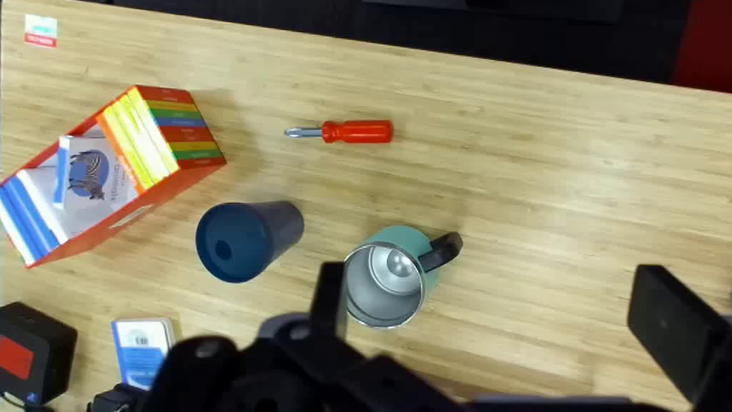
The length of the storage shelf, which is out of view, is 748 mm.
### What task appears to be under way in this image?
Possibly reaching for the teal mug

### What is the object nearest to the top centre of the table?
It is a small screwdriver with a red handle.

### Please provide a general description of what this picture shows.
The picture shows a light wooden table seen from above, holding a red box of small books, a screwdriver, a dark blue cup and a teal metal mug, with dark gripper parts visible at the edges.

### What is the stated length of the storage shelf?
The stated length of the storage shelf is 748 mm.

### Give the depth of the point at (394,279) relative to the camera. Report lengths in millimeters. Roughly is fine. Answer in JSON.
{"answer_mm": 585}

